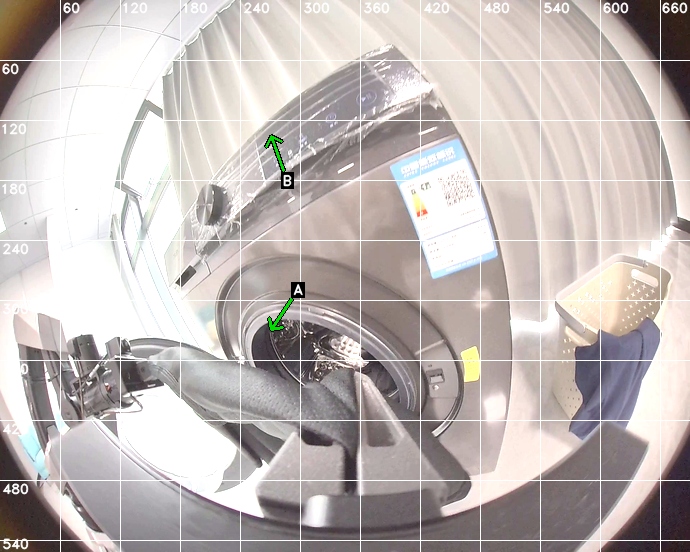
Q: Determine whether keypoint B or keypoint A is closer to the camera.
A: keypoint B
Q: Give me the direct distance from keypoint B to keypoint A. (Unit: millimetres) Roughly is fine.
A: approx. 353 millimeters
